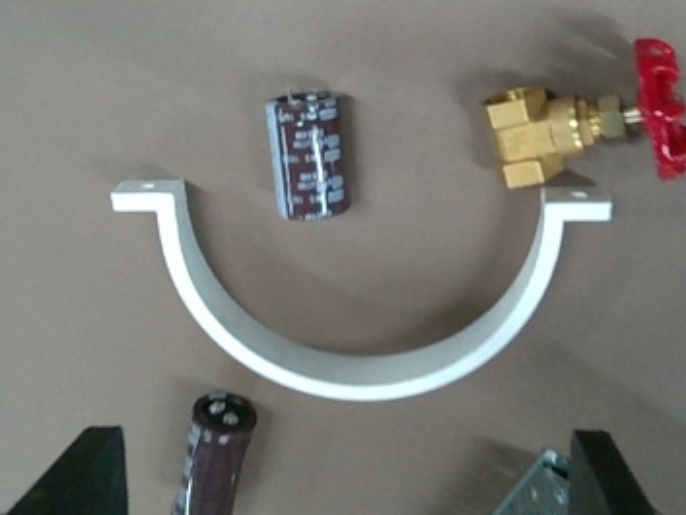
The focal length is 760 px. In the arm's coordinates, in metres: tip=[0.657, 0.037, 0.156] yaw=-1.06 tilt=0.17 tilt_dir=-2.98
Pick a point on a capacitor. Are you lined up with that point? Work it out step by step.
Capacitor: pixel (311, 152)
Where the gripper would land: (393, 234)
Error right in the picture ≈ -0.029 m
Error up in the picture ≈ 0.043 m
Picture right, in the arm's axes = (cos(yaw), sin(yaw)) = (cos(-1.06), sin(-1.06)) = (0.489, -0.872)
Picture up, in the arm's axes = (-sin(yaw), cos(yaw)) = (0.872, 0.489)
Move = error right · picture right + error up · picture up = -0.029 · (0.489, -0.872) + 0.043 · (0.872, 0.489) = (0.023, 0.046) m
Goal = tip + move = (0.657, 0.037) + (0.023, 0.046) = (0.680, 0.083) m
Distance to move = √(0.023² + 0.046²) = 0.051 m
Lined up (within 0.02 m)? 0.051 ≥ 0.02, so no
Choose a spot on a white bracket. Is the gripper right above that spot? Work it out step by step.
White bracket: pixel (360, 360)
Where the gripper would land: (393, 234)
Error right in the picture ≈ -0.016 m
Error up in the picture ≈ -0.060 m
Picture right, in the arm's axes = (cos(yaw), sin(yaw)) = (cos(-1.06), sin(-1.06)) = (0.489, -0.872)
Picture up, in the arm's axes = (-sin(yaw), cos(yaw)) = (0.872, 0.489)
Move = error right · picture right + error up · picture up = -0.016 · (0.489, -0.872) + (-0.060) · (0.872, 0.489) = (-0.060, -0.015) m
Goal = tip + move = (0.657, 0.037) + (-0.060, -0.015) = (0.597, 0.022) m
Distance to move = √((-0.060)² + (-0.015)²) = 0.062 m
Lined up (within 0.02 m)? 0.062 ≥ 0.02, so no
